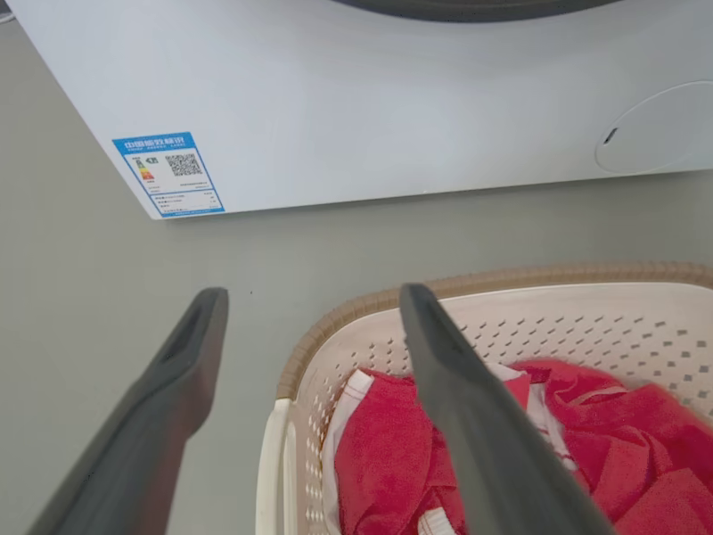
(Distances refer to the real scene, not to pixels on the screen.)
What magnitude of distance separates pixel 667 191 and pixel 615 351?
9.75 inches

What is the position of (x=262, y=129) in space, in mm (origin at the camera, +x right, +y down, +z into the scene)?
(-74, -108, 340)

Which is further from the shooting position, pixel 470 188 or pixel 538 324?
pixel 470 188

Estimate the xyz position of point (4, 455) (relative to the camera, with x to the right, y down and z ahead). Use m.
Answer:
(-0.286, 0.154, 0.327)

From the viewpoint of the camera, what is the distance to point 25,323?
1.285 feet

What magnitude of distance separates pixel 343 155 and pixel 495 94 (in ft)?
0.41

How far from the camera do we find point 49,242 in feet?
1.44

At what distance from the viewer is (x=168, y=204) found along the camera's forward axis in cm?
40.9

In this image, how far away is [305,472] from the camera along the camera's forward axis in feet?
0.78

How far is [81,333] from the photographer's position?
384 millimetres

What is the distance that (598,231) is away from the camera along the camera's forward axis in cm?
43.3

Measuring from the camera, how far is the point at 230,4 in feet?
0.83

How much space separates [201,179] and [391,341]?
0.23 m

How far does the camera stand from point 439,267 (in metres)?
0.41

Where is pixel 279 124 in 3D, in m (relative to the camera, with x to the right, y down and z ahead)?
(-0.060, -0.111, 0.336)

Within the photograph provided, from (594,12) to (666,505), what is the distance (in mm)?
300

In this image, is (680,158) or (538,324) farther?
(680,158)

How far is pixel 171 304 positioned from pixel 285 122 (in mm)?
199

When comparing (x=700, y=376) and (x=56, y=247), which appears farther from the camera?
(x=56, y=247)

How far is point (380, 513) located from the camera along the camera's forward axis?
270mm

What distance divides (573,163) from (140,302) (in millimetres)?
420
